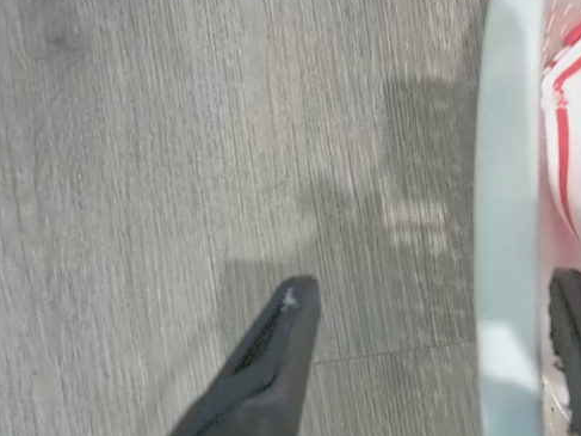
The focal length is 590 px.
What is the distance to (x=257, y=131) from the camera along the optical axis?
27.5cm

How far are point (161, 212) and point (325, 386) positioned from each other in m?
0.108

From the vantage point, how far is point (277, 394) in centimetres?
8.2

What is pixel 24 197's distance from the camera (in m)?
0.308

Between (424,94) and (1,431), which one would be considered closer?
(424,94)

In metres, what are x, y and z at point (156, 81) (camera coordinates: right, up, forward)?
(-0.058, 0.062, 0.289)

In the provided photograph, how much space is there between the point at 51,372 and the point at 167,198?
3.83 inches

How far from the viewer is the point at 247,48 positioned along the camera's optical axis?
27.7 centimetres

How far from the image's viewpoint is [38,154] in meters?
0.306

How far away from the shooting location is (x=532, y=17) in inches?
3.61

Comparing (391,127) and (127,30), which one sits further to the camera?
(127,30)

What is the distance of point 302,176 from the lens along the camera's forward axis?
0.270 metres

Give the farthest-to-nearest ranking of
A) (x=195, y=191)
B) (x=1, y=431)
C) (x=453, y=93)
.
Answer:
(x=1, y=431)
(x=195, y=191)
(x=453, y=93)

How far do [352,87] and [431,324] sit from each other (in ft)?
0.363

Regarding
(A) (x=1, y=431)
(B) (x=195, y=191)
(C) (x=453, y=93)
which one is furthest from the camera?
(A) (x=1, y=431)

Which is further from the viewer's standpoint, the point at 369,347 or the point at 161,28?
the point at 161,28

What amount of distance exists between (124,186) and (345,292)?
0.111 m

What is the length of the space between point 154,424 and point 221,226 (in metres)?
0.095

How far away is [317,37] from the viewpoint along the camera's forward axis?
267mm

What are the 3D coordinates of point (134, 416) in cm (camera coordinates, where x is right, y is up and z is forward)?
(-6.9, -9.0, 29.3)

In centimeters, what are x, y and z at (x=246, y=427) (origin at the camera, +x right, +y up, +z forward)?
(-0.5, -2.6, 7.6)

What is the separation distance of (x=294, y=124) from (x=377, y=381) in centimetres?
12.0

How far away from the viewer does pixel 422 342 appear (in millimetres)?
255
